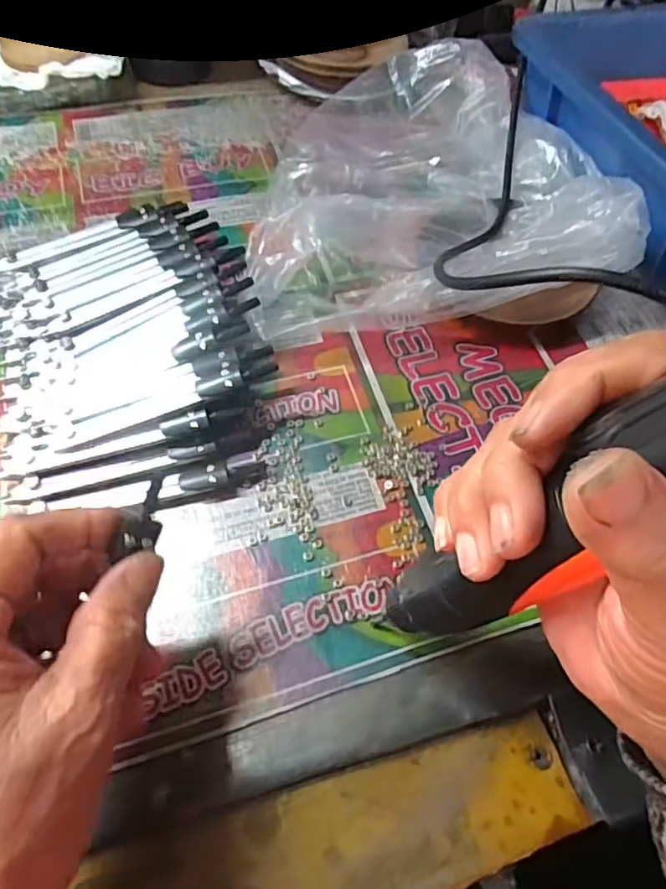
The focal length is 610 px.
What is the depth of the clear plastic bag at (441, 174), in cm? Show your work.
Edges: (249, 237), (648, 237)
True size: about 26.7 cm
Size in the image = 648 - 249 = 399 px
Depth = focal length * true size / size in the image = 610 * 26.7 / 399 = 40.8 cm
